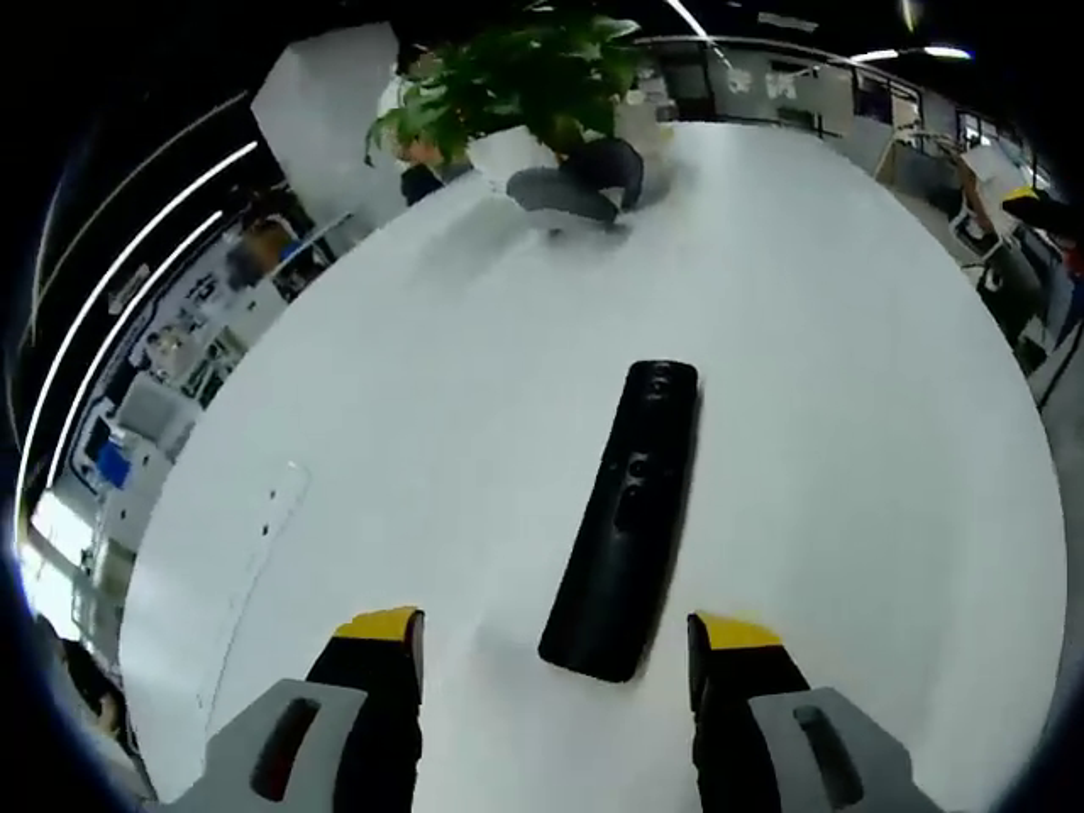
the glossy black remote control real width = 43 millimeters
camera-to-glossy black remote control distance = 145 millimeters
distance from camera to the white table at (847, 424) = 148 millimeters
